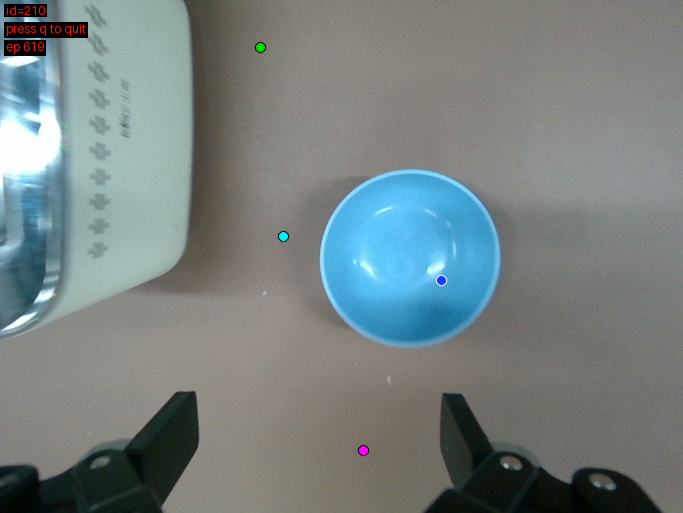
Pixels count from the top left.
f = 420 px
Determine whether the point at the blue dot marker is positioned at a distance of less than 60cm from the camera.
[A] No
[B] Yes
[B] Yes

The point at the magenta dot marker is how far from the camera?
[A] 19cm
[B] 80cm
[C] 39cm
[C] 39cm

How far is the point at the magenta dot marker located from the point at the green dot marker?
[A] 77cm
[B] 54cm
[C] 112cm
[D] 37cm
[D] 37cm

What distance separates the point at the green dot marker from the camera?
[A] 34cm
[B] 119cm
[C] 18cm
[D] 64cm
[A] 34cm

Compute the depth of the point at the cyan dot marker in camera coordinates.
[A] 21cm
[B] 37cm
[B] 37cm

